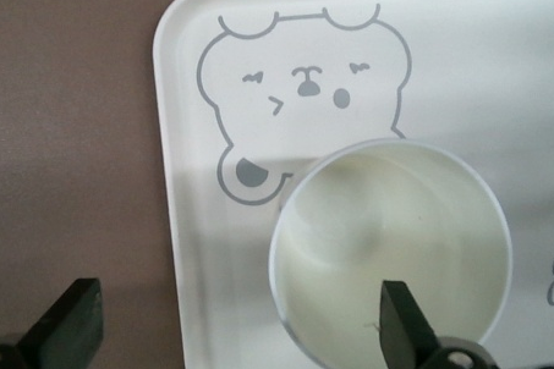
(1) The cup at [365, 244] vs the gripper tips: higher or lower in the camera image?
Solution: Higher
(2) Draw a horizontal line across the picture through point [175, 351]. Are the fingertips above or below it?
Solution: Above
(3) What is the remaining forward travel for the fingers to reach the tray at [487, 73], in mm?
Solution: 77 mm
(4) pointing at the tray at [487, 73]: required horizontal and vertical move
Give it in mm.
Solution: 117 mm to the right, 82 mm up
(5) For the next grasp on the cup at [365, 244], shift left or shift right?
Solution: Right
